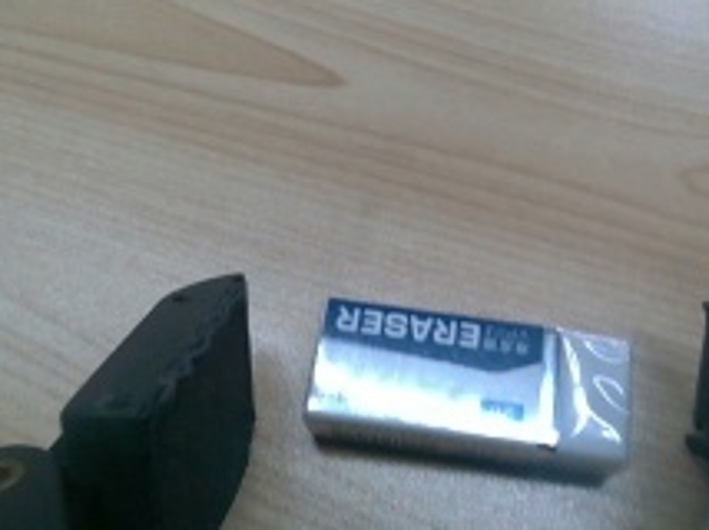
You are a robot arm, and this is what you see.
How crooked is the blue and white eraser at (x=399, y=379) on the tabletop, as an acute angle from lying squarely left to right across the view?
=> 10°.
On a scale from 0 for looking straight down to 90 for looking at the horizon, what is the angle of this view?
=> 27°.
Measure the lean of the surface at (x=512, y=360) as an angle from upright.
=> 81°.
